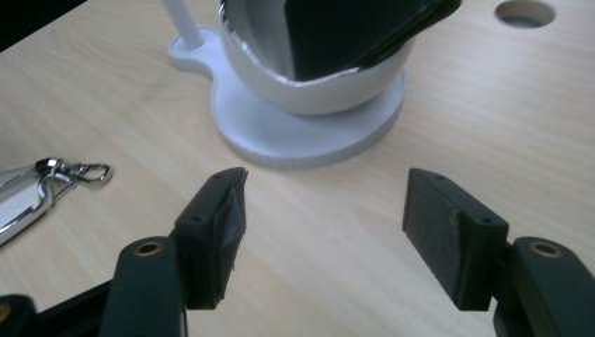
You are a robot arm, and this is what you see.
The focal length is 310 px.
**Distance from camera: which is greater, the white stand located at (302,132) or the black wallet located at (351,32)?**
the white stand

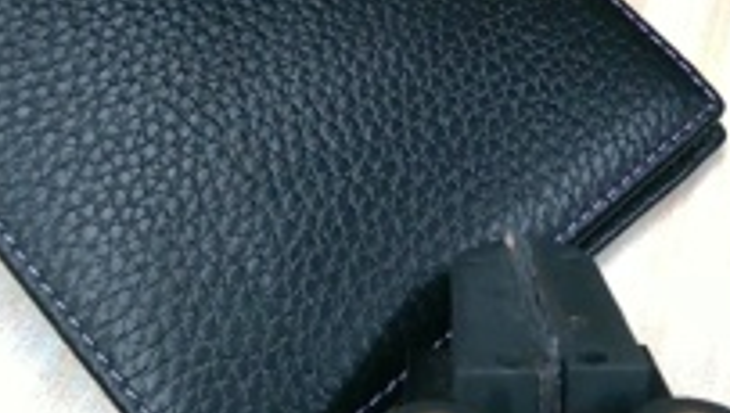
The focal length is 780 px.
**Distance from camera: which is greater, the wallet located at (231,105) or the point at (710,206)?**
the point at (710,206)

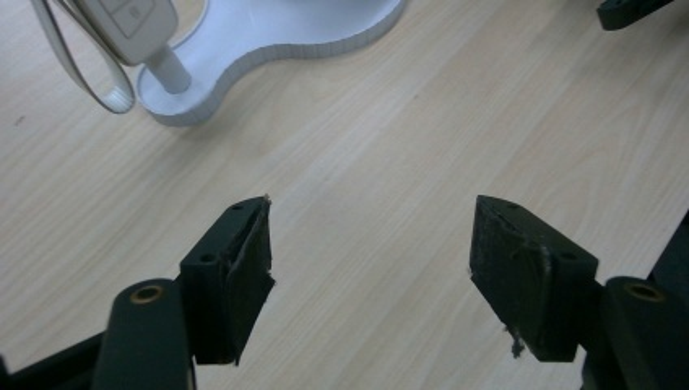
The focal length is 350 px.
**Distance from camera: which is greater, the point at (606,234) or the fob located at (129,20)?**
the point at (606,234)

